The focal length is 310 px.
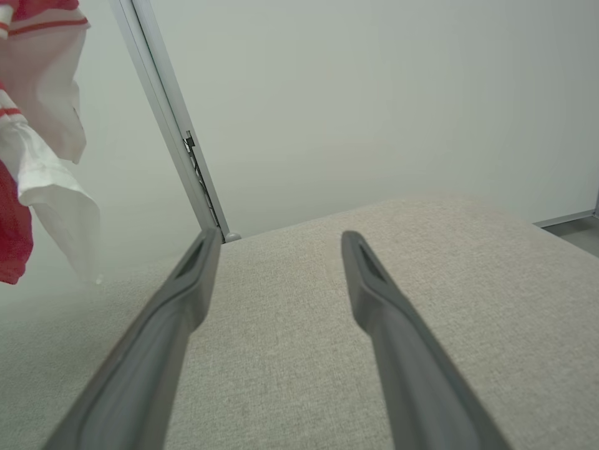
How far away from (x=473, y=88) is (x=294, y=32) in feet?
1.313

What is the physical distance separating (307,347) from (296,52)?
1.818 ft

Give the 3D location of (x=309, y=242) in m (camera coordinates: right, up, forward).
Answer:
(0.013, -0.022, 0.396)

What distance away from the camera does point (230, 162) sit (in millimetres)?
666

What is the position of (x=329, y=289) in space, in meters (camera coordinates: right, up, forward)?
(0.028, -0.063, 0.300)

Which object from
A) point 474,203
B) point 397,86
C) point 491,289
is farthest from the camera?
point 397,86

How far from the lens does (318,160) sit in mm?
688

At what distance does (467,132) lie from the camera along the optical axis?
0.699m

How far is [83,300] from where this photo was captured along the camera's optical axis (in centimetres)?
38.4

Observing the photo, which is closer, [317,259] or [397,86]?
[317,259]

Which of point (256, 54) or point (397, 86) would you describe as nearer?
point (256, 54)

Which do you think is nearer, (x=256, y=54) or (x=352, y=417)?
(x=352, y=417)

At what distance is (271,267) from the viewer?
355mm

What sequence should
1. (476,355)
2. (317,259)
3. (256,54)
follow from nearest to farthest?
(476,355), (317,259), (256,54)

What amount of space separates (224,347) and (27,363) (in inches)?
8.67

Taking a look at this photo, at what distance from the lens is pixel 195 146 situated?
2.106ft

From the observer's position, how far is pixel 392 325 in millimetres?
72

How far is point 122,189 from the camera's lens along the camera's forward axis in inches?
25.77

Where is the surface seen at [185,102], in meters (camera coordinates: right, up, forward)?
(-0.232, 0.249, 0.601)

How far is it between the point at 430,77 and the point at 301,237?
1.560ft

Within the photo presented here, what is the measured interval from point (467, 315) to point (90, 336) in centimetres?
36.3

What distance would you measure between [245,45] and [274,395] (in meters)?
0.592

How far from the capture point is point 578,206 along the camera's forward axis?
82.1cm
